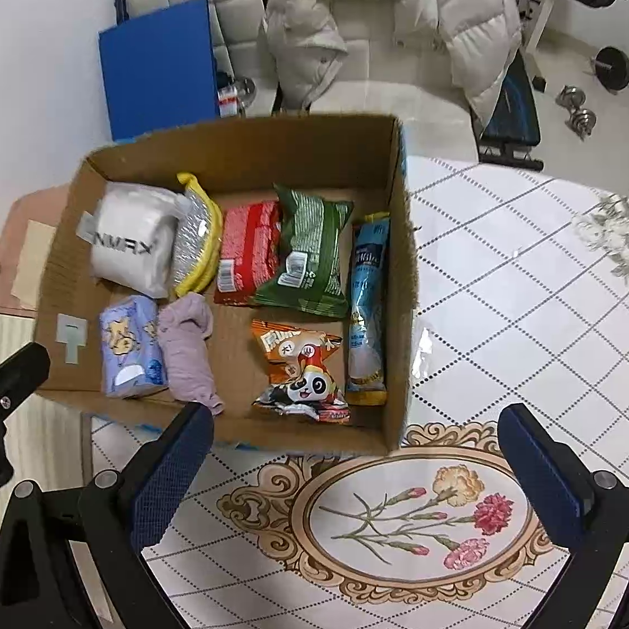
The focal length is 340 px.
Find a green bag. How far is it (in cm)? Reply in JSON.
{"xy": [306, 282], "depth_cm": 26.4}
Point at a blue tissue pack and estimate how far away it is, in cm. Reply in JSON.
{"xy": [130, 347], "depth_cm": 28.4}
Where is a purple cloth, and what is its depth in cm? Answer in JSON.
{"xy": [185, 322], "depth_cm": 28.0}
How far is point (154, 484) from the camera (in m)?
0.070
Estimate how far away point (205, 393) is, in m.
0.266
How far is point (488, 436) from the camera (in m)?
0.290
